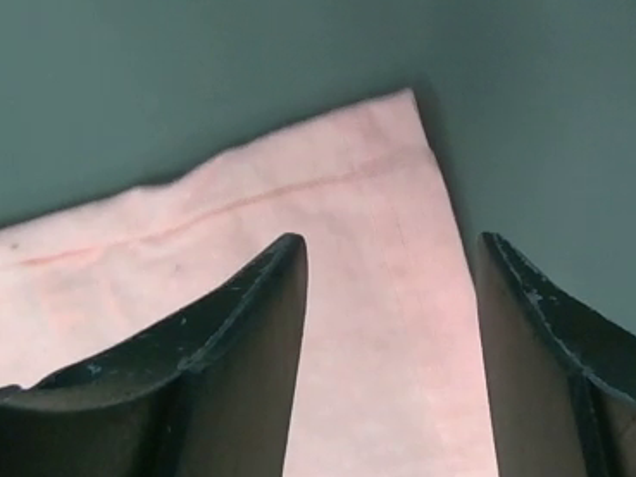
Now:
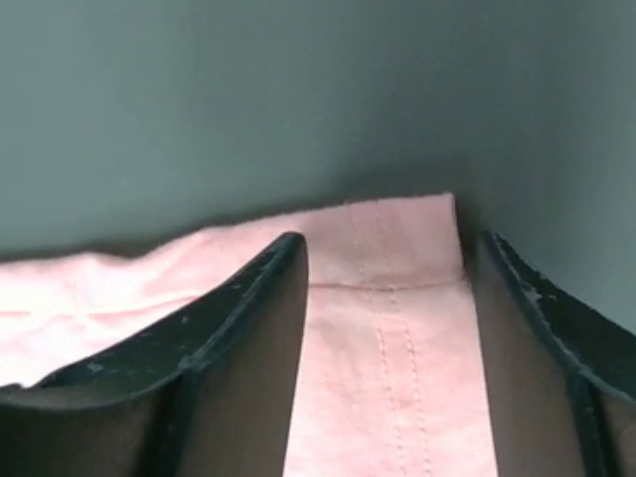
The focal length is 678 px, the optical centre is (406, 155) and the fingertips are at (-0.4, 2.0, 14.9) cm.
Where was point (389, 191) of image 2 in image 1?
[362, 93]
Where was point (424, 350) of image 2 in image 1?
[409, 222]
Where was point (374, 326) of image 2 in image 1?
[366, 209]
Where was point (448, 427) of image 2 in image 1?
[438, 288]
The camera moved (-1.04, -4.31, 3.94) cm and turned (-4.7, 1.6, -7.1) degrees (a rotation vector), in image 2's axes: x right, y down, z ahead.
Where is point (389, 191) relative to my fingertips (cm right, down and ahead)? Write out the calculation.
Same point in image 1: (362, 93)
Lens distortion: small
Corrected for the turn = (362, 93) rotated by (4.7, -1.6, 7.1) degrees = (354, 30)
Shift in y = 30 − 191 = -161 px
Pixels from centre = 30 − 155 = -125 px
Depth = (focal length × move down − pixels from centre × move ahead) / shift = (678 × (-4.31) − (-125) × 3.94) / (-161) = (-2922.18 − (-492.5)) / (-161) = -2429.68 / (-161) = 15.1 cm
Right of the camera = (x − centre x) × depth / focal length = (389 − 406) × 15.1 / 678 = -0.4 cm
Down from the camera = (y − centre y) × depth / focal length = (191 − 155) × 15.1 / 678 = 0.8 cm
From the fingertips = (right, down, depth) − fingertips = (-0.4, 0.8, 15.1) − (-0.4, 2.0, 14.9) = (0.0, -1.2, 0.2) cm
Between the fingers? maybe
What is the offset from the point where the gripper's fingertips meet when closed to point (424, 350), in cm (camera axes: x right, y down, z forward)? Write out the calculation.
Same point in image 1: (409, 222)
Lens distortion: small
Corrected for the turn = (409, 222) rotated by (4.7, -1.6, 7.1) degrees = (385, 165)
Shift in y = 165 − 350 = -185 px
Pixels from centre = 165 − 155 = 10 px
Depth = (focal length × move down − pixels from centre × move ahead) / shift = (678 × (-4.31) − 10 × 3.94) / (-185) = (-2922.18 − 39.4) / (-185) = -2961.58 / (-185) = 16.0 cm
Right of the camera = (x − centre x) × depth / focal length = (424 − 406) × 16.0 / 678 = 0.4 cm
Down from the camera = (y − centre y) × depth / focal length = (350 − 155) × 16.0 / 678 = 4.6 cm
From the fingertips = (right, down, depth) − fingertips = (0.4, 4.6, 16.0) − (-0.4, 2.0, 14.9) = (0.8, 2.6, 1.1) cm
Between the fingers? no
